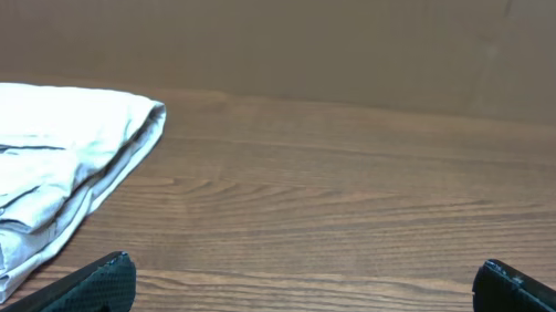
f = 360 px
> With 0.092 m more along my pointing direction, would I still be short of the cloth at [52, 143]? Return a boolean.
true
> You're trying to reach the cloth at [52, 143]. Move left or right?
left
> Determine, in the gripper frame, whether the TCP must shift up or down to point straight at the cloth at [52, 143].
down
